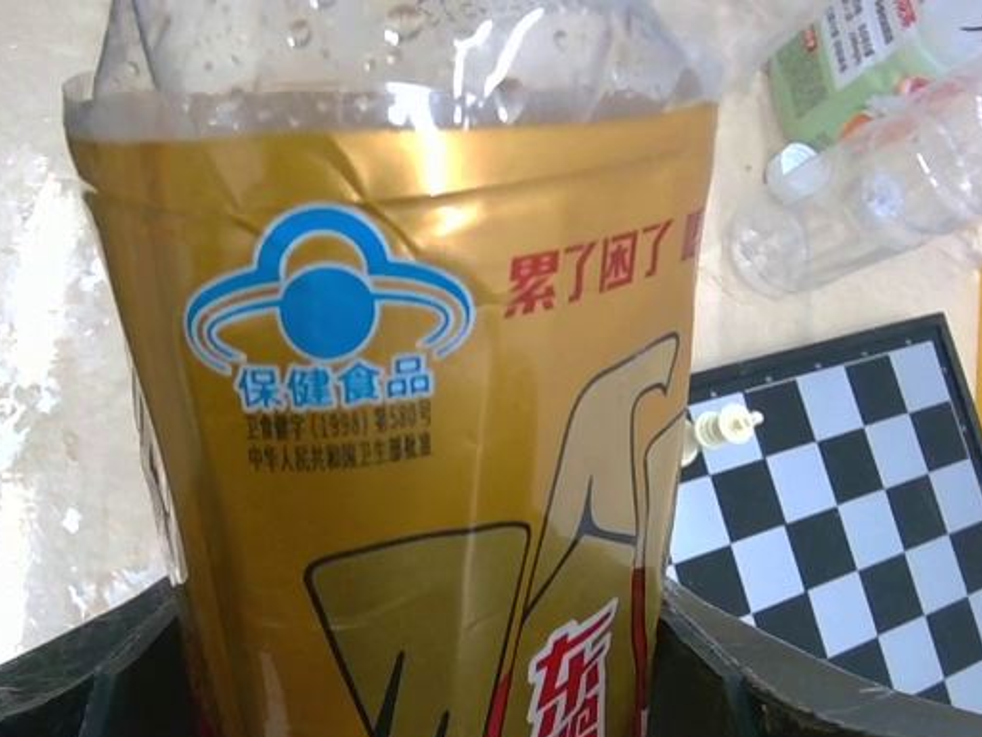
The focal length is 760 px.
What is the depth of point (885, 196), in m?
0.33
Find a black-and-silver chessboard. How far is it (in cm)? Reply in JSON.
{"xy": [850, 535], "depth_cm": 39.4}
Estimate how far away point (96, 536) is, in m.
0.31
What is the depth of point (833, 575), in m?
0.39
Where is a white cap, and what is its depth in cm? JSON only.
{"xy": [795, 173], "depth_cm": 38.4}
